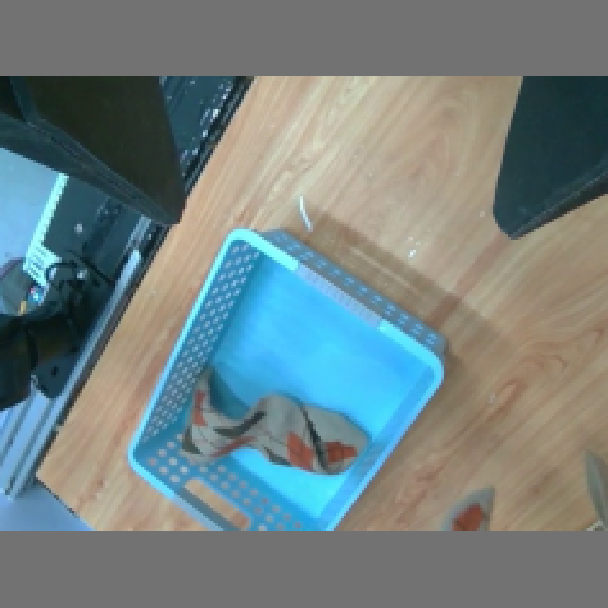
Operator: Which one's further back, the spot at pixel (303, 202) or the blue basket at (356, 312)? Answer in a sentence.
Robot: I think the spot at pixel (303, 202).
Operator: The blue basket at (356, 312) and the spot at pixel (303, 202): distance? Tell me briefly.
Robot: ~5.4 inches
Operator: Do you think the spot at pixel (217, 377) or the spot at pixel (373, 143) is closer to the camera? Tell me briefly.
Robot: Going with the spot at pixel (373, 143).
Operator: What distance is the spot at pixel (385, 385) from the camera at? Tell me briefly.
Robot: Approximately 20.9 inches.
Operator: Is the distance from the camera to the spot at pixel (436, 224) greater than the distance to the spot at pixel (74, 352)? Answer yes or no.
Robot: No
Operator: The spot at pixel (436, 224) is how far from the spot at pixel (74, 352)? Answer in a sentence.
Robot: I get 18.1 inches.
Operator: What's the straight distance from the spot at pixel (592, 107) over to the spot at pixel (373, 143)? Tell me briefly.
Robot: Best guess: 15.6 inches.
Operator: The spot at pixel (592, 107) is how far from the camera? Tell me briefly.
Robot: 3.6 inches.
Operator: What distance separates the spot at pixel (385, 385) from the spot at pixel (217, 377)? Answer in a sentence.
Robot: I get 7.2 inches.
